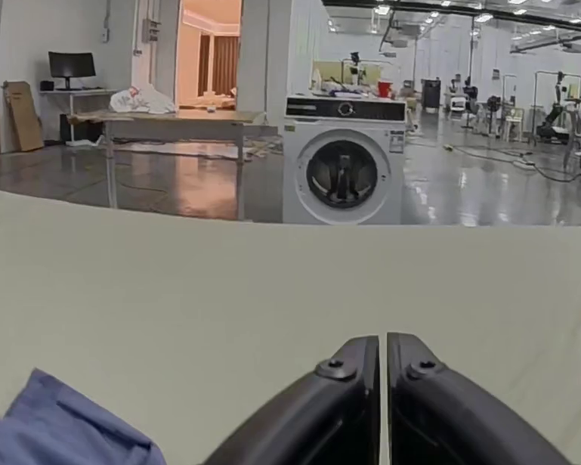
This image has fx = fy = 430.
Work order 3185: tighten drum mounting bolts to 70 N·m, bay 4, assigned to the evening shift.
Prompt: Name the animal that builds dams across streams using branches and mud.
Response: The beaver.

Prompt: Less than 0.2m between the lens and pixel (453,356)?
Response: no

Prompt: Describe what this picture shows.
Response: A dark two-fingered gripper reaches over a pale surface with a blue cloth at its corner, with a front-loading washing machine, a low table and a large workshop-like room beyond.

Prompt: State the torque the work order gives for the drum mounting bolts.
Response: The work order gives a torque of 70 N·m.

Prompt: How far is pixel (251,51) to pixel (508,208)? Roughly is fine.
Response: 5.0m

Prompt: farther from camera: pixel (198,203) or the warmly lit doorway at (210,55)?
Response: the warmly lit doorway at (210,55)

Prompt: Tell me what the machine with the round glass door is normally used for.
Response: It is normally used for washing clothes.

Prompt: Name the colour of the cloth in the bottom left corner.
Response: The cloth is blue.

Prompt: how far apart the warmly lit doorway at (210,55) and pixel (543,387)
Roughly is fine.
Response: 7.5m

